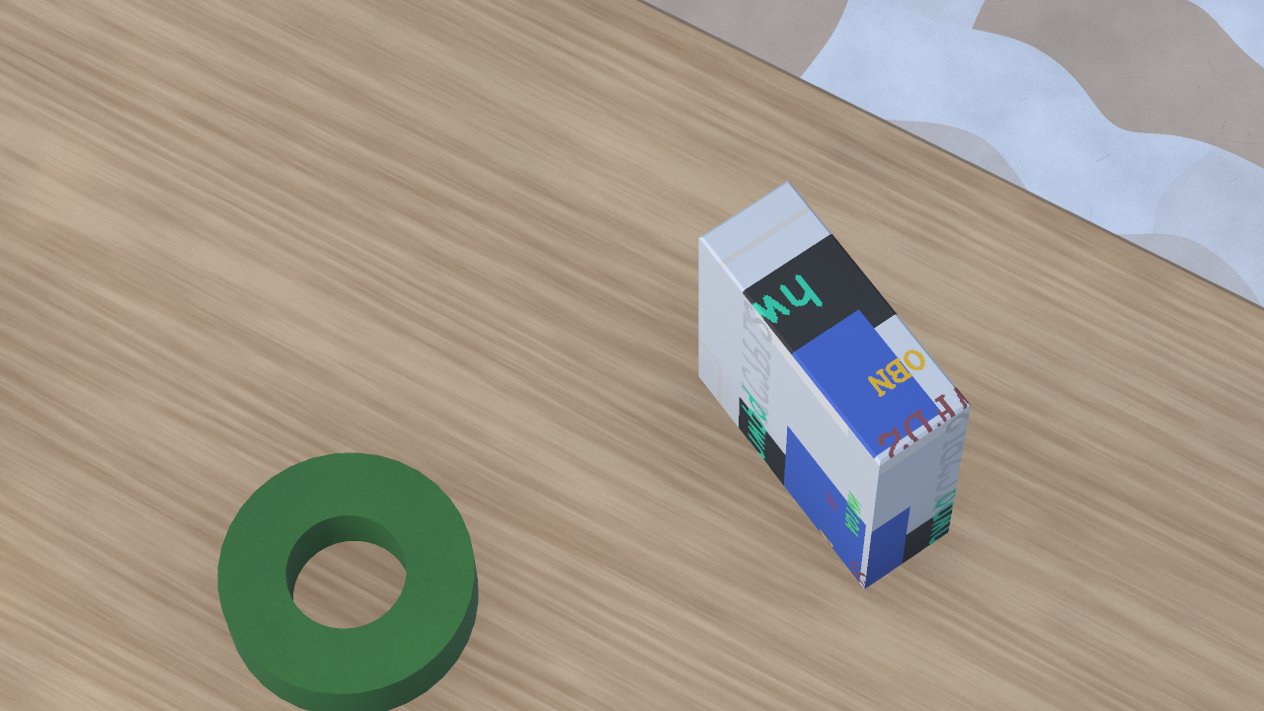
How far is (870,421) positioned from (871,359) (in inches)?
0.65

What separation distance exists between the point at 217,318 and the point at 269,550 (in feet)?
0.267

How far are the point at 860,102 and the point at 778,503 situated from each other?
0.752m

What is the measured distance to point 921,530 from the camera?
963mm

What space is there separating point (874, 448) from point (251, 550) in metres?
0.177

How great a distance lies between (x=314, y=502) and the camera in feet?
3.176

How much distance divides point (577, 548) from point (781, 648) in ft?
0.203

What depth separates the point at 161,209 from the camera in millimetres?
1025

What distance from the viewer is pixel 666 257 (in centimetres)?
101.7

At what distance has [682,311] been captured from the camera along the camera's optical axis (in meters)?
1.010

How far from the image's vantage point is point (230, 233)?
1.022 meters

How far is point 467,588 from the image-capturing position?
37.69 inches

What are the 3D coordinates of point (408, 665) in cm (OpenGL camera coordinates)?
(-5.9, -8.1, -94.9)

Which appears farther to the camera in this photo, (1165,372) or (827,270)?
(1165,372)

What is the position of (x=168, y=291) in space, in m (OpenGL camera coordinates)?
(-0.130, 0.018, -1.015)

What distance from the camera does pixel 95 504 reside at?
3.245ft

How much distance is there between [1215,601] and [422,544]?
0.699 feet

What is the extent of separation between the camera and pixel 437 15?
104.9cm

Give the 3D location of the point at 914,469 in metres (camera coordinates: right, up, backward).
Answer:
(0.071, -0.029, -0.915)
